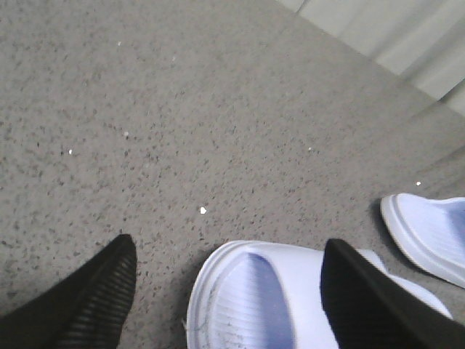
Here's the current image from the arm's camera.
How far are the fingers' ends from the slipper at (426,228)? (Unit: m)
0.315 m

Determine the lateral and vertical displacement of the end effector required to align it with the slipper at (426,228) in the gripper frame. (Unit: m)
right by 0.197 m and down by 0.119 m

